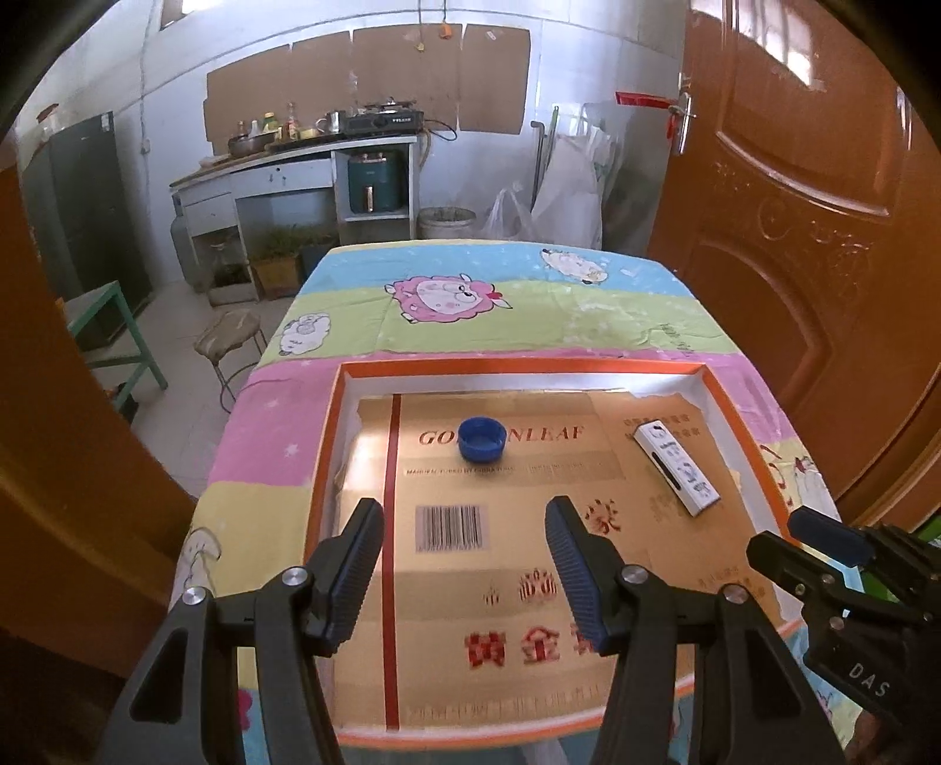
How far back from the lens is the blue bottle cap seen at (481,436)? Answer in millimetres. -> 234 mm
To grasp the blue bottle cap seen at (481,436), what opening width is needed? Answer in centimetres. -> 3.0 cm
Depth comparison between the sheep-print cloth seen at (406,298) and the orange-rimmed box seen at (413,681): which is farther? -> the sheep-print cloth
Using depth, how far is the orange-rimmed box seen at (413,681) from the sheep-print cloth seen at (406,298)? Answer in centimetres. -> 34.3 cm
